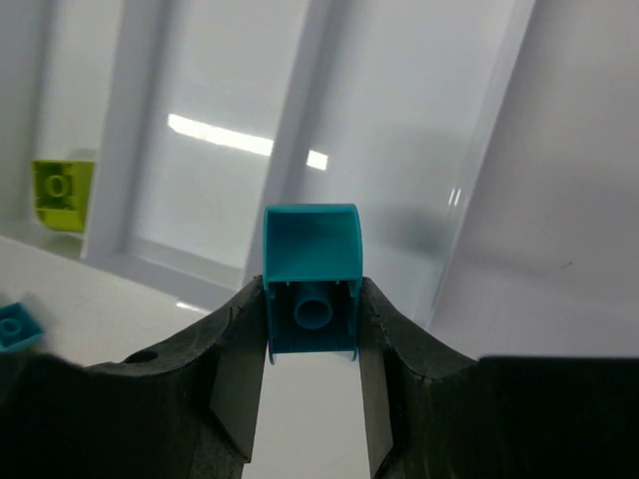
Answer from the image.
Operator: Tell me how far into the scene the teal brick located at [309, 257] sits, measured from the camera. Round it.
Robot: 0.13 meters
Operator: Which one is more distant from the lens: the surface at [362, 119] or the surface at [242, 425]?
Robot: The surface at [362, 119]
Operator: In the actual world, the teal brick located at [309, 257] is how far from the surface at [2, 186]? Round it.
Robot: 0.24 meters
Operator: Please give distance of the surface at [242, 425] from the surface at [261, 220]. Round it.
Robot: 0.16 meters
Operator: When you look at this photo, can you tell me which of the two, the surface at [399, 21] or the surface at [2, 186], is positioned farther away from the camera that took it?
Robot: The surface at [2, 186]
